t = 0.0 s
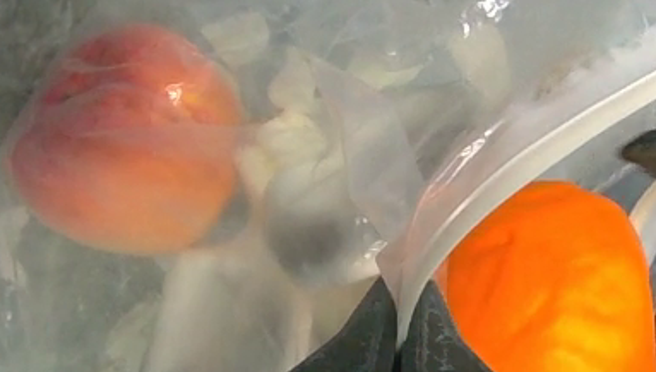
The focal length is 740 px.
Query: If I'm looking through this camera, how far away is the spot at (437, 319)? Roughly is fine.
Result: about 4 inches
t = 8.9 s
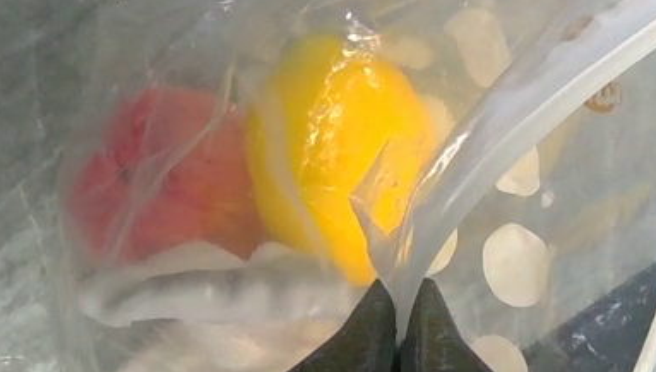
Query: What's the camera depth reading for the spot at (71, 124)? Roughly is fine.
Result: about 13 inches
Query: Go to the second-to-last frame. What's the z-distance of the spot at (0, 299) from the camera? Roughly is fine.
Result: about 12 inches
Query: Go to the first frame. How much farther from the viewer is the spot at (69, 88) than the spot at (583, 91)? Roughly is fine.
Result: about 6 inches
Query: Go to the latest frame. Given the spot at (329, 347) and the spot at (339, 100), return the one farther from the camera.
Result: the spot at (339, 100)
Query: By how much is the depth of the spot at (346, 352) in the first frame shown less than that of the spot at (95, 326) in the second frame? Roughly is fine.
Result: 9 inches
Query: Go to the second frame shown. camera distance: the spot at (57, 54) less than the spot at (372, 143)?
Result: no
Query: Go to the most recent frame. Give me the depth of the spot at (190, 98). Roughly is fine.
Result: about 13 inches
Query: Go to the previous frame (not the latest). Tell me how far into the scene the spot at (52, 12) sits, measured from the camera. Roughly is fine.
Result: about 12 inches
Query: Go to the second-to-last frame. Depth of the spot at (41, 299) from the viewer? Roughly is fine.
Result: about 12 inches
